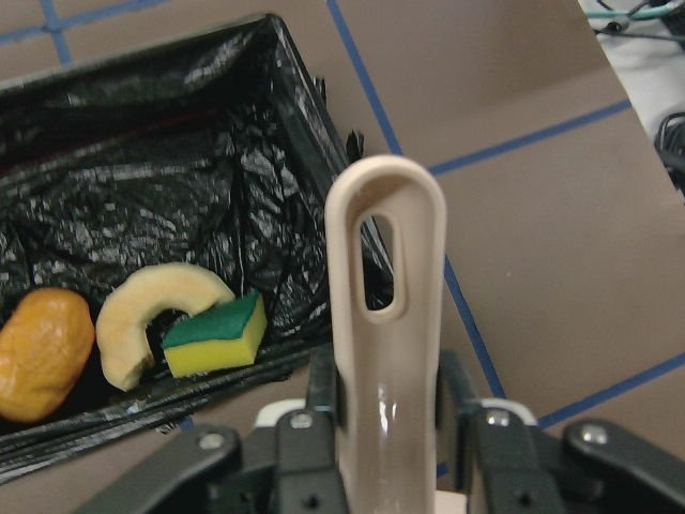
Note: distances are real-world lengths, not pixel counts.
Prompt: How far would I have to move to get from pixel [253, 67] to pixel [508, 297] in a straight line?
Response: The distance is about 27.3 cm.

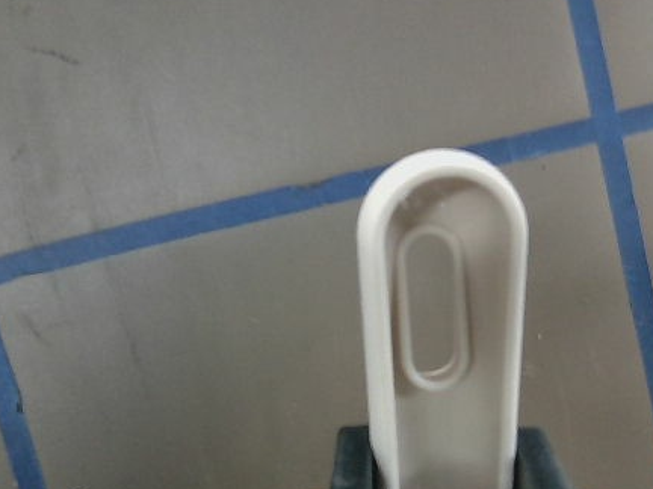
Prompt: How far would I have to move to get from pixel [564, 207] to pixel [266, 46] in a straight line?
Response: The distance is about 12.3 cm.

